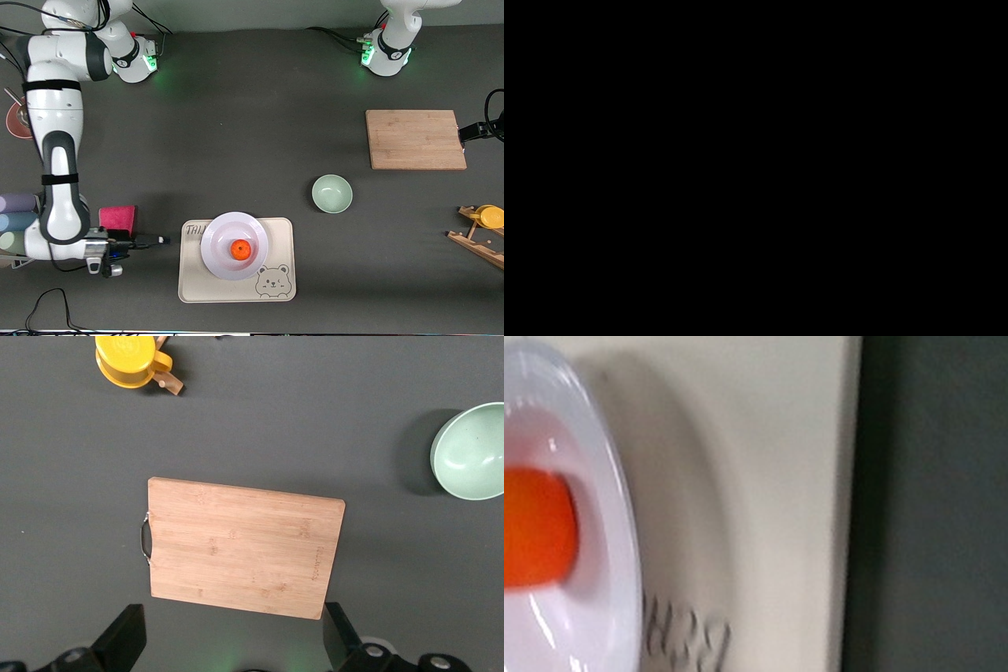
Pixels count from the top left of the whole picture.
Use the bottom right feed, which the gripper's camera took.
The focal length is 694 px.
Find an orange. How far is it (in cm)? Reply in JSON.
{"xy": [515, 526], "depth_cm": 34.2}
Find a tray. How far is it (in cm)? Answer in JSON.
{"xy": [754, 410], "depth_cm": 25.1}
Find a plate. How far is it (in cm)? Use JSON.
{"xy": [594, 662], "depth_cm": 36.6}
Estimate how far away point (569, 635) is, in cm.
39.0
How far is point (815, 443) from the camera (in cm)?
22.9
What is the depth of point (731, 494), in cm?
26.7
